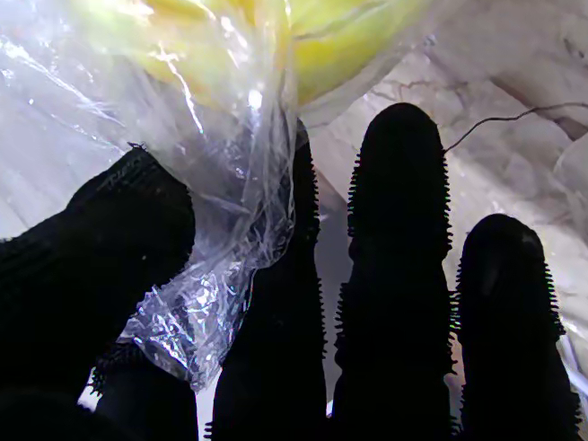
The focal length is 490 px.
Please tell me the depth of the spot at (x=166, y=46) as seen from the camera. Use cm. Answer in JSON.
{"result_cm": 9}
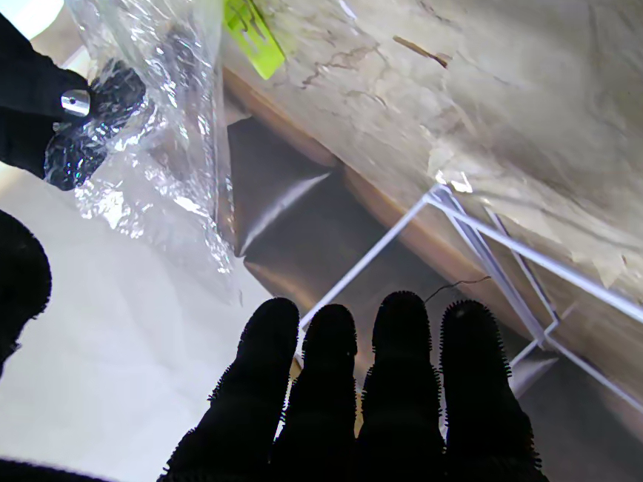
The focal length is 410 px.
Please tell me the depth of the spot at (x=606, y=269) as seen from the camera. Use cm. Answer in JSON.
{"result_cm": 22}
